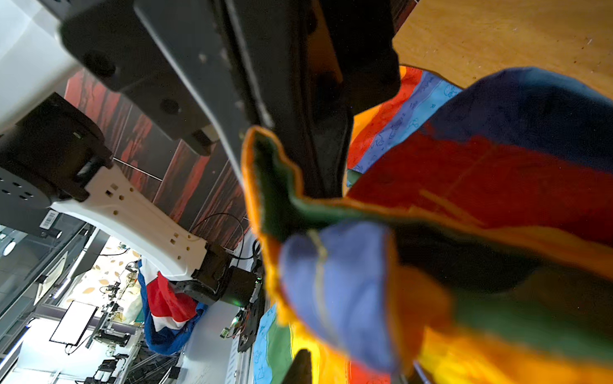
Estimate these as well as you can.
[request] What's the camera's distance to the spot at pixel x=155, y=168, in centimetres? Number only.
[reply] 80.1
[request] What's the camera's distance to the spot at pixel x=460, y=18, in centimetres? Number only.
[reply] 36.0
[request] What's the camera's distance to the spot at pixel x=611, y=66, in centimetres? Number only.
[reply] 17.0
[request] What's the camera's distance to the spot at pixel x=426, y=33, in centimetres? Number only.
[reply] 42.8
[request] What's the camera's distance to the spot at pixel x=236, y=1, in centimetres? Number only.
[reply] 6.5
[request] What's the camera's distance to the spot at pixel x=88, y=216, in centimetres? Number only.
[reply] 36.2
